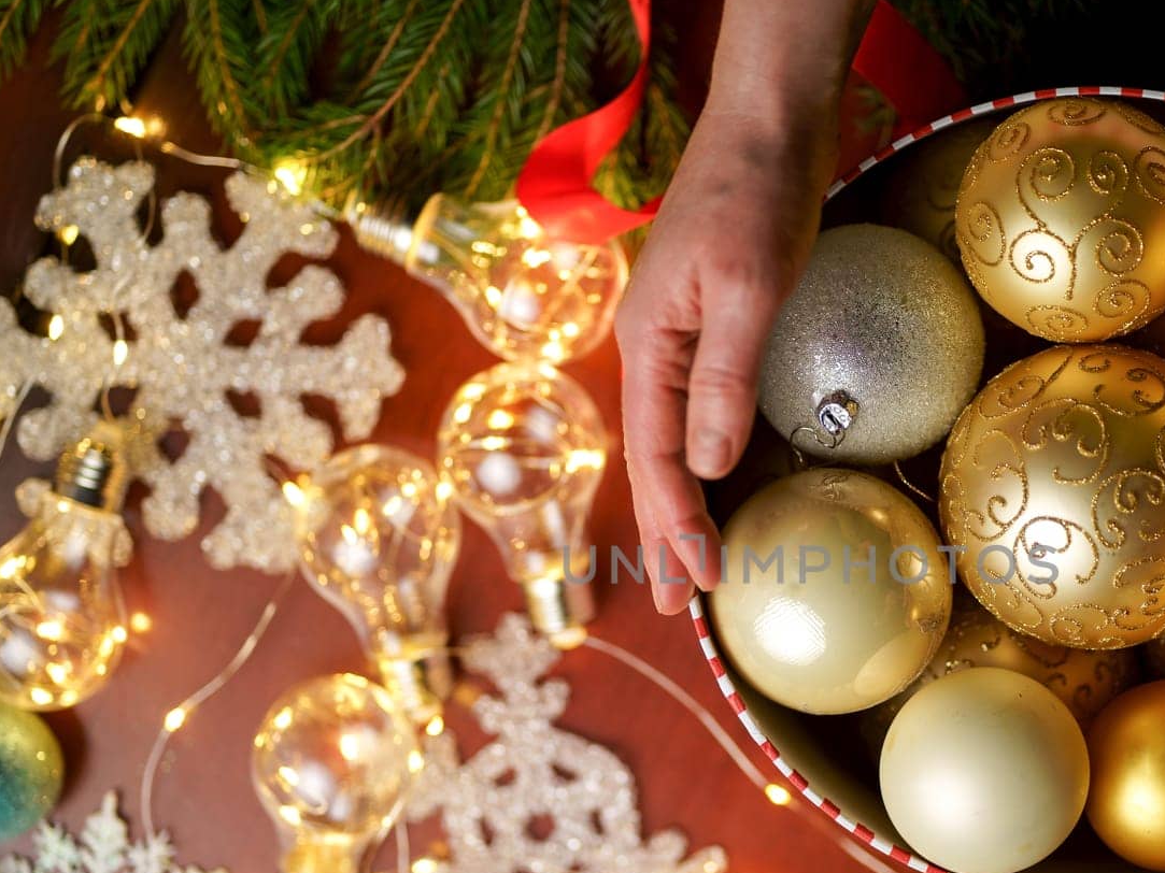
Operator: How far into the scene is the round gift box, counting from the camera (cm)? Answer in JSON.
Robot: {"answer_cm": 57}
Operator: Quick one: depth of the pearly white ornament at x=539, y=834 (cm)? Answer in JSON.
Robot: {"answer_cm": 66}
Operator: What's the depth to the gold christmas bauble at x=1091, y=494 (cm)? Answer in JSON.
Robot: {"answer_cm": 52}
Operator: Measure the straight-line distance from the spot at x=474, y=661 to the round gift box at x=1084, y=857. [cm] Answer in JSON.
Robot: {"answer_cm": 25}
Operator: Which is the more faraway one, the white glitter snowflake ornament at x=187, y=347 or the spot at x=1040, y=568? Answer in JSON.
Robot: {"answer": "white glitter snowflake ornament at x=187, y=347"}
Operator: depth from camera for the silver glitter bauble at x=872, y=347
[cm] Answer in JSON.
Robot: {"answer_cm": 54}
